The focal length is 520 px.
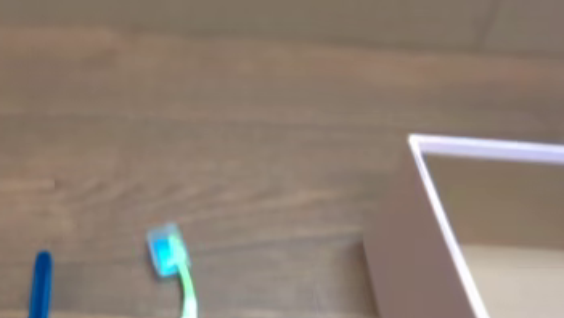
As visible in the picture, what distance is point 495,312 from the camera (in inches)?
15.15

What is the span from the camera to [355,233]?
0.416 metres

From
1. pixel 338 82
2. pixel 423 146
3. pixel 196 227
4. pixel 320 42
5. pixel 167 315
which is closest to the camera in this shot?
pixel 167 315

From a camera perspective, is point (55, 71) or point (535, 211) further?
point (55, 71)

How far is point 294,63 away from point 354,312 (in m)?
0.316

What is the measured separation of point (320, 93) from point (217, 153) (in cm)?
15.0

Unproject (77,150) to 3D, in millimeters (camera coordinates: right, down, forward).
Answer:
(-174, -8, 428)

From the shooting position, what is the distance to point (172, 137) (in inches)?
18.22

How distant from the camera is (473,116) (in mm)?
571

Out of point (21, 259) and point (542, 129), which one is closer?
point (21, 259)

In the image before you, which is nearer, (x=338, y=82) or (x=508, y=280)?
(x=508, y=280)

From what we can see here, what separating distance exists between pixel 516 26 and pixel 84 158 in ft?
1.717

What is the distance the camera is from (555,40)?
0.686 metres

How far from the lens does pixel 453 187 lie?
0.380m

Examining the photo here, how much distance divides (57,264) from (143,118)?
17.7 centimetres

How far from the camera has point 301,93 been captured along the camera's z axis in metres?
0.549

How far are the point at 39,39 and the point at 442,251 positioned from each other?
1.537 ft

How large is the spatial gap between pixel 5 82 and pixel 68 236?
0.212m

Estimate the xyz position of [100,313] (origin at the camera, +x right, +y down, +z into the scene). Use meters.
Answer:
(-0.117, 0.100, 0.318)

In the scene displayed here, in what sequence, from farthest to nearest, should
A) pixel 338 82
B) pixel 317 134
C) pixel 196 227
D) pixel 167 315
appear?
pixel 338 82 > pixel 317 134 > pixel 196 227 > pixel 167 315

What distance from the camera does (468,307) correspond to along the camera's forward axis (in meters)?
0.260

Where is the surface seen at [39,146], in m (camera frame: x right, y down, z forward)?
(-0.207, -0.011, 0.423)

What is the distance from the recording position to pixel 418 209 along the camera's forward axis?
12.71 inches
